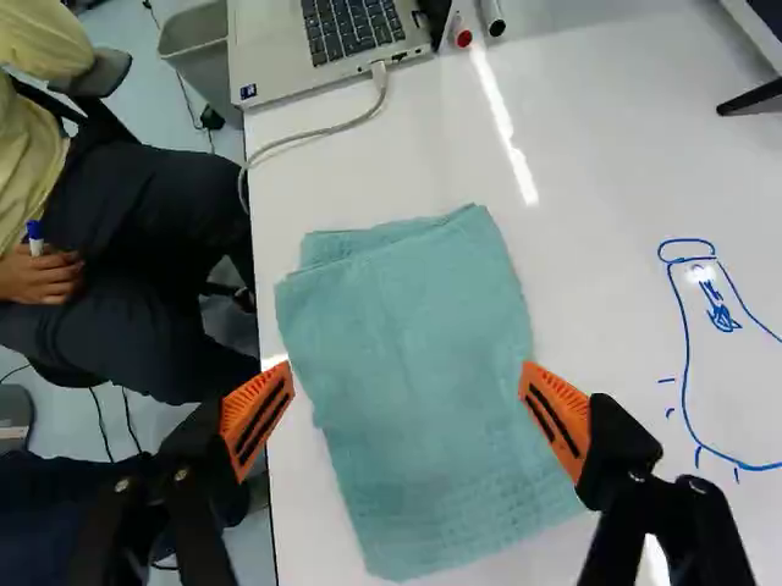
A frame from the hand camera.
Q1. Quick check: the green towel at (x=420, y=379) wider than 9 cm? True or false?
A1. True.

